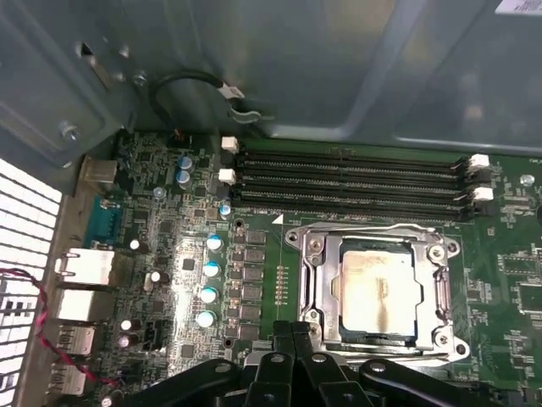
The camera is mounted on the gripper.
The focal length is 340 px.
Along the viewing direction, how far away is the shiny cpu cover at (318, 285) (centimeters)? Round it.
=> 18 centimeters
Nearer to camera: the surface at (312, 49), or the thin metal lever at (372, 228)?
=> the surface at (312, 49)
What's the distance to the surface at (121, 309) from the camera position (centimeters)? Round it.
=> 18 centimeters
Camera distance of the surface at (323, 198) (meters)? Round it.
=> 0.20 meters
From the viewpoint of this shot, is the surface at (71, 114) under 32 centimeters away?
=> yes
